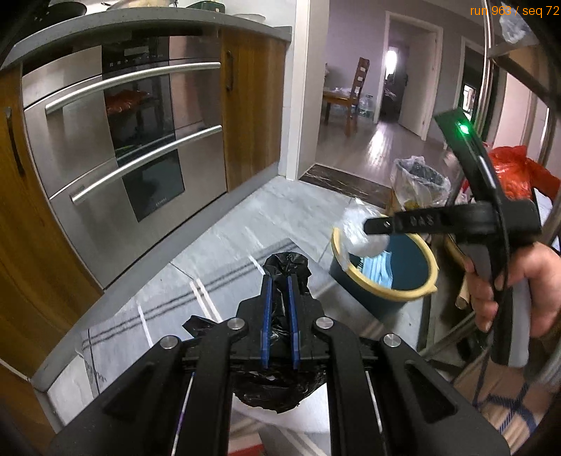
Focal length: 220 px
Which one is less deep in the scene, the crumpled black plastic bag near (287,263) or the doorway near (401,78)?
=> It looks like the crumpled black plastic bag is nearer.
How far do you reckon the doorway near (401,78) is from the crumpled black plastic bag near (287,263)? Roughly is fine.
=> My estimate is 453 centimeters.
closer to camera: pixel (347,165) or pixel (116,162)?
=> That would be pixel (116,162).
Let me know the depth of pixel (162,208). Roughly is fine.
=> 58 centimeters or so.
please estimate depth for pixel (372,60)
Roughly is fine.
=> Pixel (372,60) sits about 222 centimeters away.
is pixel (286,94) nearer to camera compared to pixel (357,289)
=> No.
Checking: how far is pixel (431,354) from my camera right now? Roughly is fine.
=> 37 centimeters or so.
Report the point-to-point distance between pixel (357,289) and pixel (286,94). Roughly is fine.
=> Roughly 93 centimeters in a straight line.
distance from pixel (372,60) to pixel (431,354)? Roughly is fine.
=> ~352 centimeters
